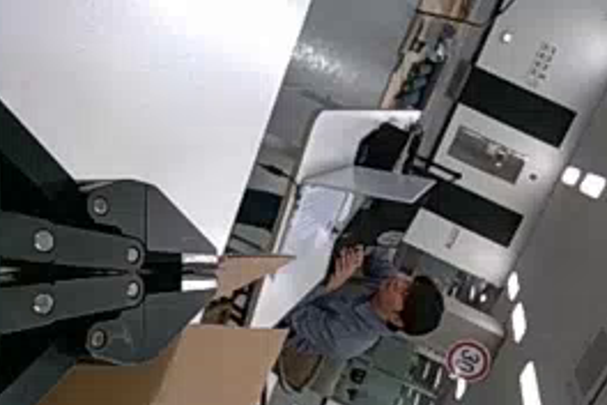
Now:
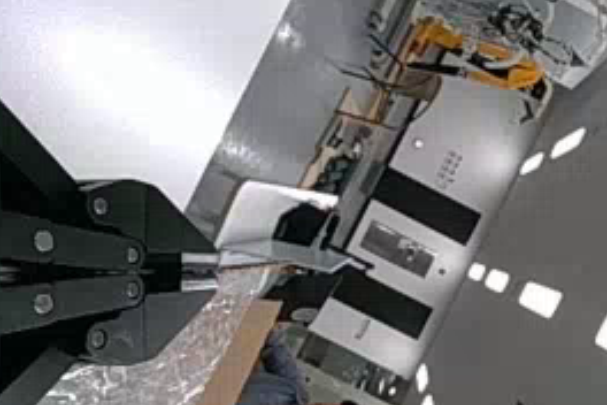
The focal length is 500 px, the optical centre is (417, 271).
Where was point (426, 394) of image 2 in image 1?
[517, 302]
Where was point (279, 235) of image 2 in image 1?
[360, 161]
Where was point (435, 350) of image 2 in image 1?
[526, 259]
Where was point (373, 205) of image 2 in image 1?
[460, 110]
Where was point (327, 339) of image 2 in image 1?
[419, 249]
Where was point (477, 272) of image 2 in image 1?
[571, 176]
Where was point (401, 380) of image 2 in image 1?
[492, 288]
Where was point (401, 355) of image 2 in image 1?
[491, 263]
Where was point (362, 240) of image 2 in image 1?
[449, 148]
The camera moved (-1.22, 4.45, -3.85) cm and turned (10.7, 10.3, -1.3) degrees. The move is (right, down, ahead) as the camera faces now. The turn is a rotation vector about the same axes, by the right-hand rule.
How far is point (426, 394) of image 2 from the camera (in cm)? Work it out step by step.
Match in image 1: (517, 302)
Lens distortion: small
Without the rotation = (517, 302) rotated by (-10.7, -10.3, 1.3) degrees = (425, 398)
Disparity in y = 398 - 394 = 4 px, too small to triangulate
Estimated depth: about 814.7 cm
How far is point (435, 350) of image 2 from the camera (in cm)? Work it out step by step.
Match in image 1: (526, 259)
Lens distortion: small
Without the rotation = (526, 259) rotated by (-10.7, -10.3, 1.3) degrees = (434, 354)
Disparity in y = 354 - 350 = 4 px, too small to triangulate
Estimated depth: about 914.9 cm
